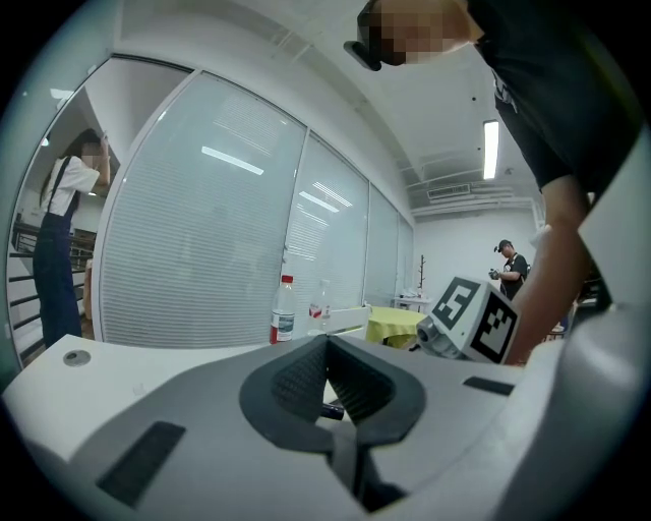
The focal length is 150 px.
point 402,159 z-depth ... 266 centimetres.
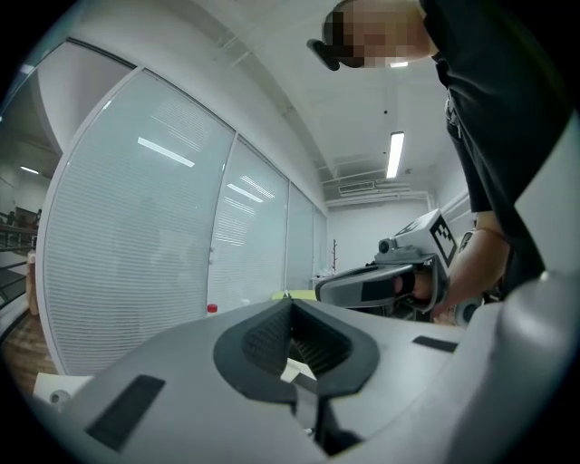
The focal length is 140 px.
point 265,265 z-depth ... 152 centimetres.
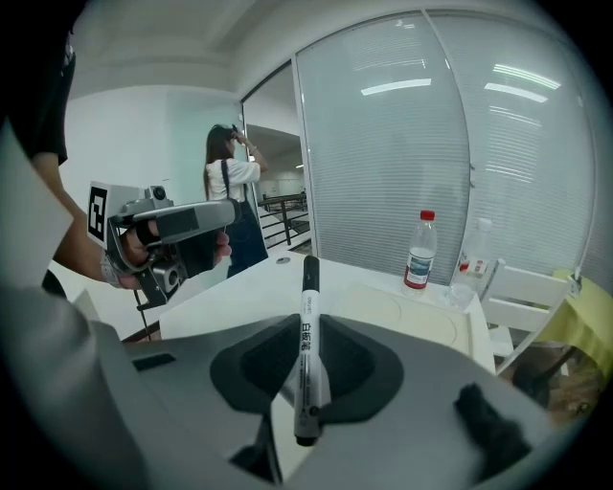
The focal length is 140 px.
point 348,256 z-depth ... 119 centimetres.
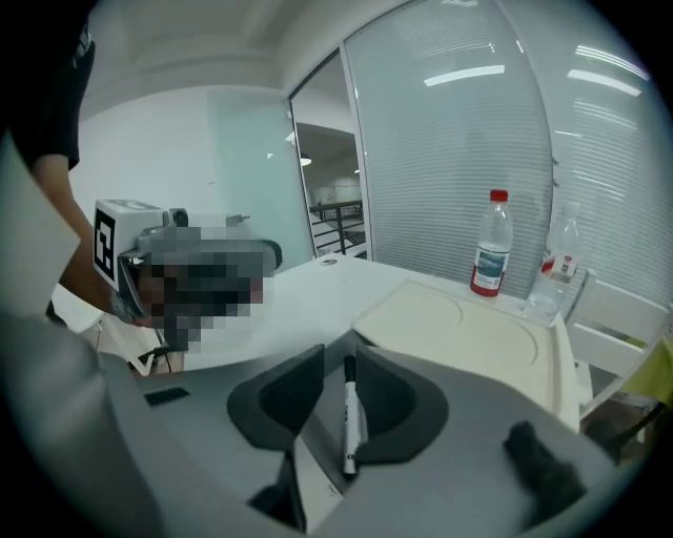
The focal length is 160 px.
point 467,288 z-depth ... 33 centimetres.
